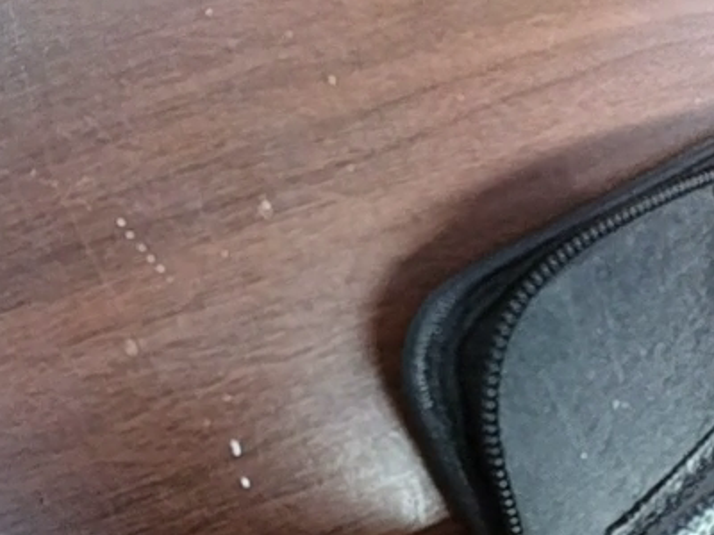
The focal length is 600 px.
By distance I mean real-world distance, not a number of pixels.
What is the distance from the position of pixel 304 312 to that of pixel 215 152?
1.16 inches

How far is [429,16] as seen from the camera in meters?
0.10

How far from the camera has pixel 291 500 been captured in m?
0.09

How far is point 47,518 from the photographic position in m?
0.08

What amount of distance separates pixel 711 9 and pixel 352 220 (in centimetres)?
11.2

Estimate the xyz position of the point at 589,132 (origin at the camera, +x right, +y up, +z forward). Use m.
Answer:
(0.046, 0.028, 0.112)

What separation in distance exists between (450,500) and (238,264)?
0.176ft

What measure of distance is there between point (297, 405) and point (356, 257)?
0.03 meters

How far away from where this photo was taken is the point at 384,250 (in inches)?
3.91

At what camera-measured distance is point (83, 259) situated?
87mm

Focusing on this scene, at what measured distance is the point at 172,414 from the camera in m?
0.09

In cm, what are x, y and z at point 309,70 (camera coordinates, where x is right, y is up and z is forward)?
(-0.8, 3.3, 9.8)

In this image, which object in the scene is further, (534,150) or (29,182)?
(534,150)

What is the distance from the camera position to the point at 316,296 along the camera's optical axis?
0.315 feet

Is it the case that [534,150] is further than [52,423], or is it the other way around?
[534,150]

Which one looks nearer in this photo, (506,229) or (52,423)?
(52,423)

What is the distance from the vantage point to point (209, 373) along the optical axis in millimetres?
91

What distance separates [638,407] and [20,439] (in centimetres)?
10.6

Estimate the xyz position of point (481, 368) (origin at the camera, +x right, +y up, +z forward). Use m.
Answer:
(0.019, -0.015, 0.090)

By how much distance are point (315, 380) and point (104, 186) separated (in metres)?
0.05

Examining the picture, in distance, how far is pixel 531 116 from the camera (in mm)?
109
